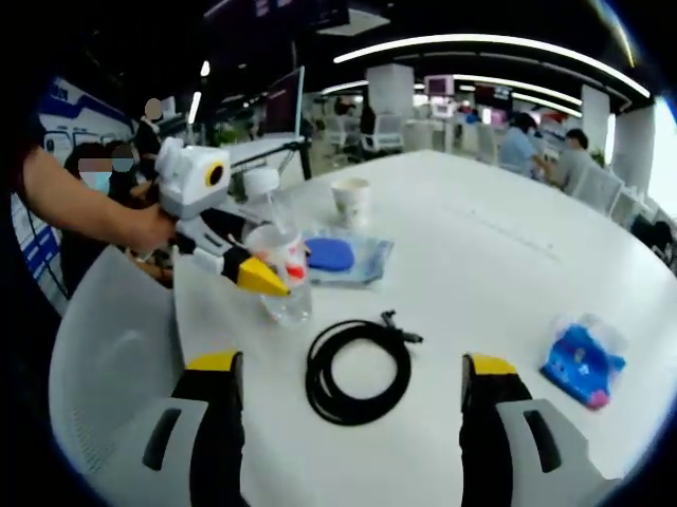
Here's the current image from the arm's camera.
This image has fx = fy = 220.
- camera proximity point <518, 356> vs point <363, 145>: Point <518, 356>.
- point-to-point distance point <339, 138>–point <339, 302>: 383.1 cm.
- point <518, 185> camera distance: 60.4 cm.
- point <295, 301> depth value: 22.3 cm.
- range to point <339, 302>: 28.2 cm.
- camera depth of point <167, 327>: 25.2 cm.
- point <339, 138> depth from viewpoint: 348.4 cm.
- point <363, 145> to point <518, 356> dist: 327.9 cm.
